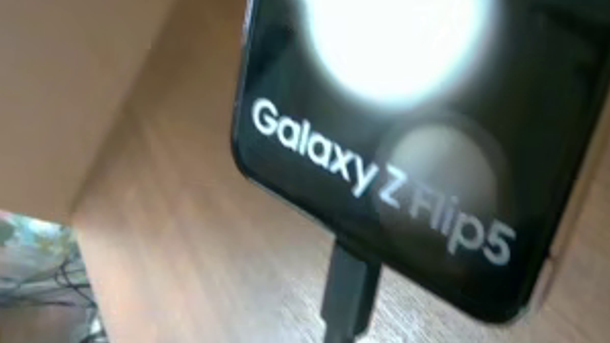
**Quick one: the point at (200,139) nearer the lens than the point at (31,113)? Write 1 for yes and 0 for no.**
1

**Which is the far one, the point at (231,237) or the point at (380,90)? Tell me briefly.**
The point at (231,237) is more distant.

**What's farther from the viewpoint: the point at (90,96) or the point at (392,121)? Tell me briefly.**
It's the point at (90,96).

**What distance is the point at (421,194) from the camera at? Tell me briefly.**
106 millimetres.

